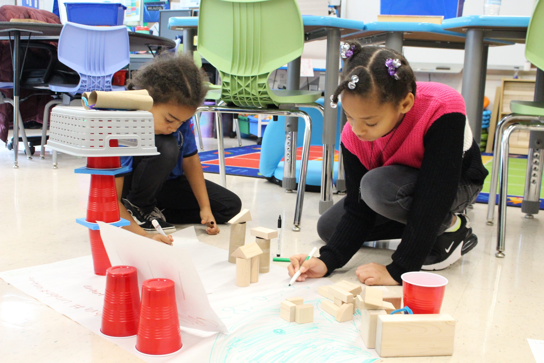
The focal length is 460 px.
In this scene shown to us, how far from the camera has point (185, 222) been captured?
1.71 m

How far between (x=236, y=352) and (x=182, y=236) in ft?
2.39

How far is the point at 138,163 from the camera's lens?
1.51 m

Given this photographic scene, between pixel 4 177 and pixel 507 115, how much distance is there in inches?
90.7

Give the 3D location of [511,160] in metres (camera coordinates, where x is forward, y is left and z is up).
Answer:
(4.11, -2.14, 0.19)

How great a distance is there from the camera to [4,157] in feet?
9.99

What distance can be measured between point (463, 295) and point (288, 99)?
89 cm

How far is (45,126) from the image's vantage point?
115 inches

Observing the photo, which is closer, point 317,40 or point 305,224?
point 305,224

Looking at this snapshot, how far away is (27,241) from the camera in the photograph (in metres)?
1.37

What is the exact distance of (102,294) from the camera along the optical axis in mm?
1007

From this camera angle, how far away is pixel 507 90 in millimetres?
4758

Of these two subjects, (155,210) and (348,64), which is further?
(155,210)

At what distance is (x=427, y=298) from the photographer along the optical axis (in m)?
0.85

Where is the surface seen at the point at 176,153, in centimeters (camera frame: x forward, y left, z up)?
(151, 32, 9)

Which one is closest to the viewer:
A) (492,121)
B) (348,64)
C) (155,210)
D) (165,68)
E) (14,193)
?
(348,64)

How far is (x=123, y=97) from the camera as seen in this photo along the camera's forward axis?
3.22 ft

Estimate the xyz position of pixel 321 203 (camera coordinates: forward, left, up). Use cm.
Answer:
(179, -19, -9)

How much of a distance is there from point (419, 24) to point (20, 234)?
1.56 m

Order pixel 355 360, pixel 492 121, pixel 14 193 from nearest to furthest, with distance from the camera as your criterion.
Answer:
pixel 355 360 < pixel 14 193 < pixel 492 121

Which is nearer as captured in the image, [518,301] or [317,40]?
[518,301]

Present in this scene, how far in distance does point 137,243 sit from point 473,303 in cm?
77

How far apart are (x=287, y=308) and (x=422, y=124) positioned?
56 cm
